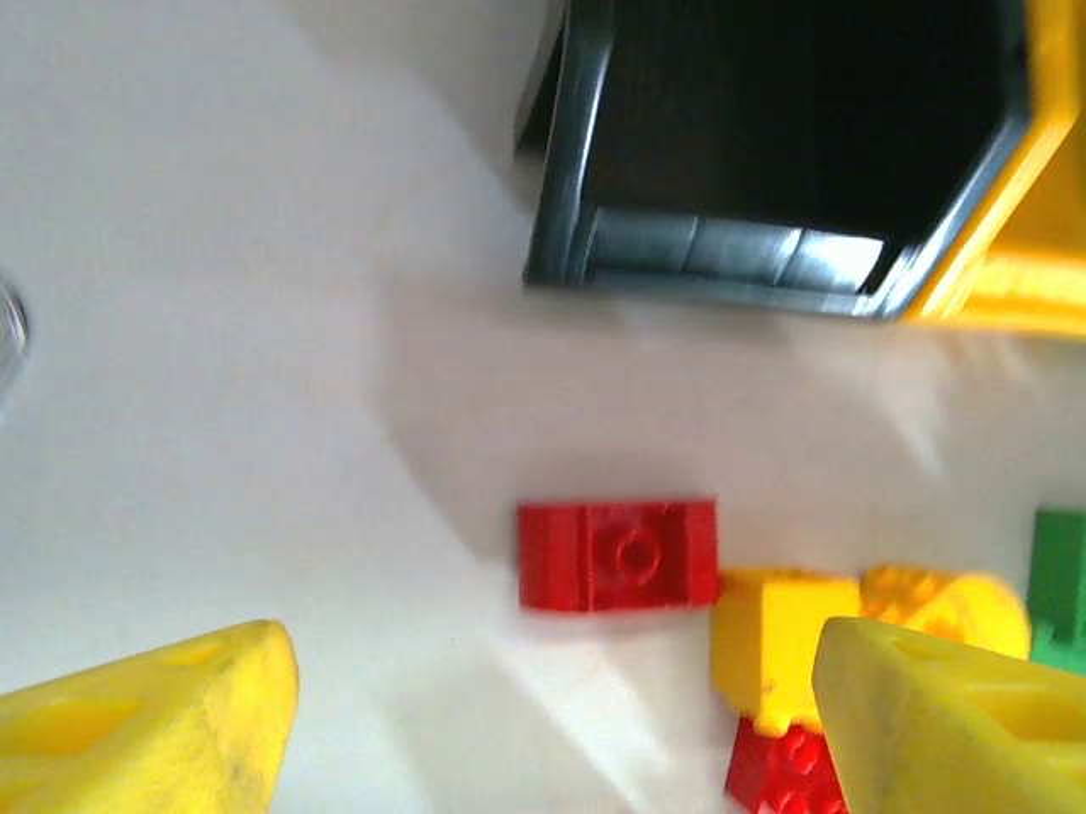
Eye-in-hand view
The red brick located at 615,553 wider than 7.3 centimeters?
No.

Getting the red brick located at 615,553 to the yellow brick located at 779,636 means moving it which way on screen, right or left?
Right.

